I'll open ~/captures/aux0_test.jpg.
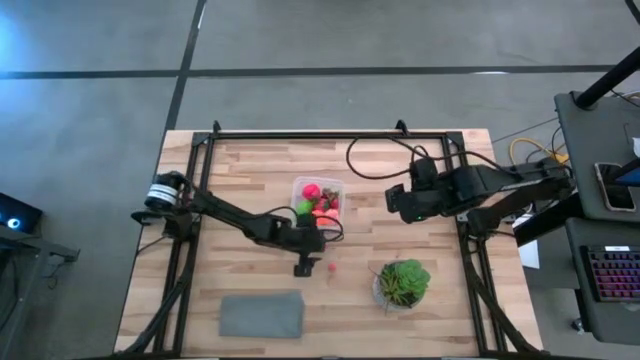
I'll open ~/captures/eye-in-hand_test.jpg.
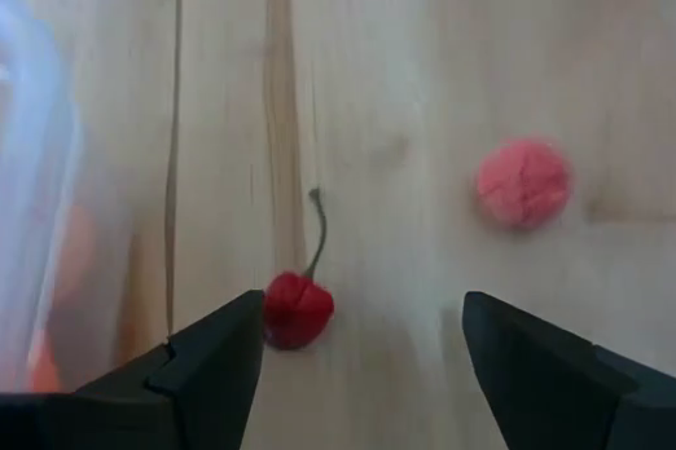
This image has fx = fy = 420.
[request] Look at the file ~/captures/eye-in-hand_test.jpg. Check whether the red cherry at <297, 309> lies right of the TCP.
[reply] no
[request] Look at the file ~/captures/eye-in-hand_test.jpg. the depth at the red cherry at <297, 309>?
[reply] approximately 12.0 centimeters
